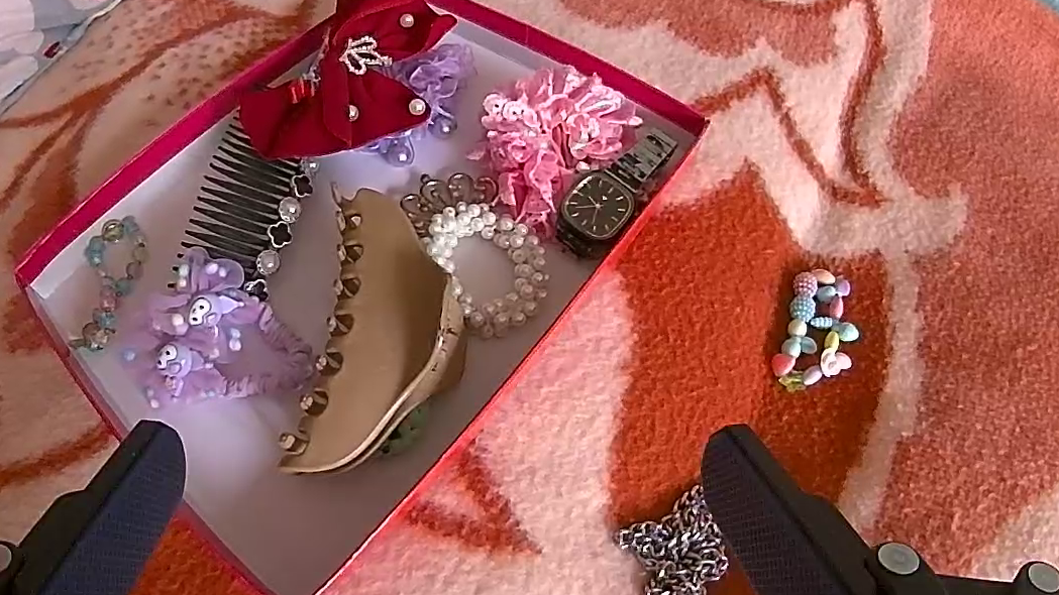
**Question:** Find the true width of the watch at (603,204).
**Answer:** 1.1 in

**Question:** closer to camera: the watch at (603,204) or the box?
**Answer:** The box

